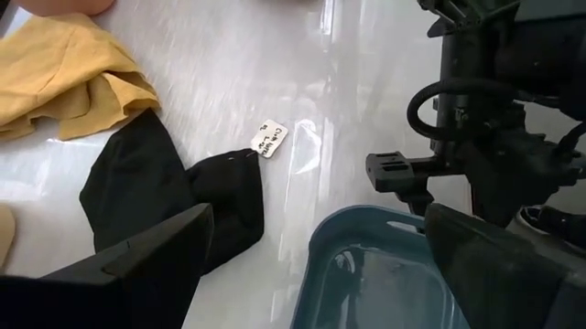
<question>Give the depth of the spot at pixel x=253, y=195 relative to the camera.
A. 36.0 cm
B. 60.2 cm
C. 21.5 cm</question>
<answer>A</answer>
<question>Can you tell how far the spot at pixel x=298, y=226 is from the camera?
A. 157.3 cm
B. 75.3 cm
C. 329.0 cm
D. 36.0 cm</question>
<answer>D</answer>
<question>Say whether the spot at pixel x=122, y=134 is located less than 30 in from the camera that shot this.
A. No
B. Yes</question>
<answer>B</answer>
